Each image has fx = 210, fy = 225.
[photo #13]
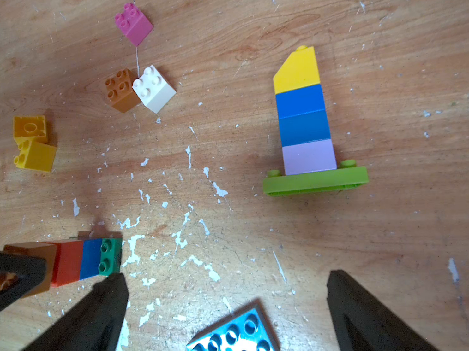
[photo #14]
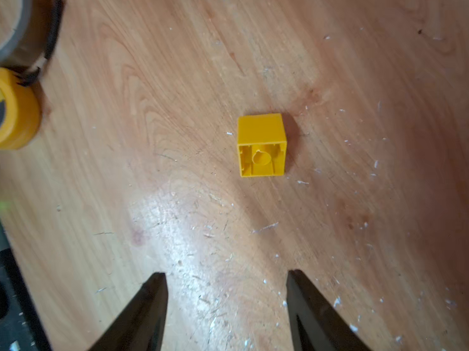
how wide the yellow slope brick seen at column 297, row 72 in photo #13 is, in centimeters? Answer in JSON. {"answer_cm": 2.9}
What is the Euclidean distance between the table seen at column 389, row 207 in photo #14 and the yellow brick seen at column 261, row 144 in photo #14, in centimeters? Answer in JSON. {"answer_cm": 10.7}
